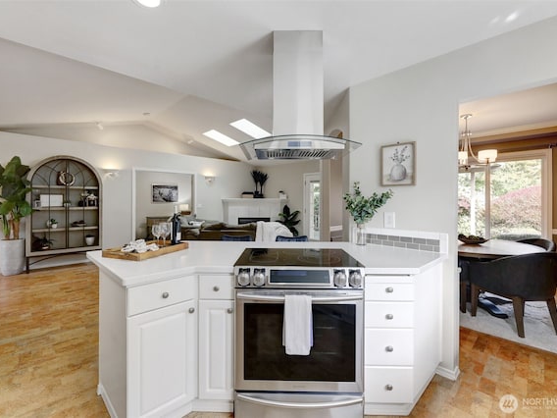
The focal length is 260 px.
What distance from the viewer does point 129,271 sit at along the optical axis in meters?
1.41

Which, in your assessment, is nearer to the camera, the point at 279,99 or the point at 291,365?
the point at 291,365

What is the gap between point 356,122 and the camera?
246cm

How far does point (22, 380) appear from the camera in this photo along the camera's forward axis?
1.90 meters

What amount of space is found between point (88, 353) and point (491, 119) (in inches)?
221

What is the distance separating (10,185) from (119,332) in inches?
196

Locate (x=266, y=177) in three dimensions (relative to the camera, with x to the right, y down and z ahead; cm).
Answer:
(-42, -107, 886)

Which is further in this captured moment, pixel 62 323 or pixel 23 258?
pixel 23 258

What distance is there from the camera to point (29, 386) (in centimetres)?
184

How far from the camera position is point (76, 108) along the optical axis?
15.4 ft

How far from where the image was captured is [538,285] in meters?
2.54

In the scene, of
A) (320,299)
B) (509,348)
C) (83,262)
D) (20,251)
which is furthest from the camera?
(83,262)

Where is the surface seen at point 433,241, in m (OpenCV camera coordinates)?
(1.23, 0.26, 2.09)

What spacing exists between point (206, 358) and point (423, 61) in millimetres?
2666

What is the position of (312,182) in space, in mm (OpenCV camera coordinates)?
(991, -792, 7743)

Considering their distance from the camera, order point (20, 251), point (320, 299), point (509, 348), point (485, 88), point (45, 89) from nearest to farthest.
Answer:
point (320, 299) → point (485, 88) → point (509, 348) → point (45, 89) → point (20, 251)

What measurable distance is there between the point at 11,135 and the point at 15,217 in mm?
1547

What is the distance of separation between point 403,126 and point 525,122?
3.24m

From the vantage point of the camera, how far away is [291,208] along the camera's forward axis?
8.16m

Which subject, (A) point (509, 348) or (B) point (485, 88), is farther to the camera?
(A) point (509, 348)

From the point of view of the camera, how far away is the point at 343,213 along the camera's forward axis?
298 centimetres

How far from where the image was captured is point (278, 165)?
8.51m

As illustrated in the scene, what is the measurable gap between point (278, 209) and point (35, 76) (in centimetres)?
612
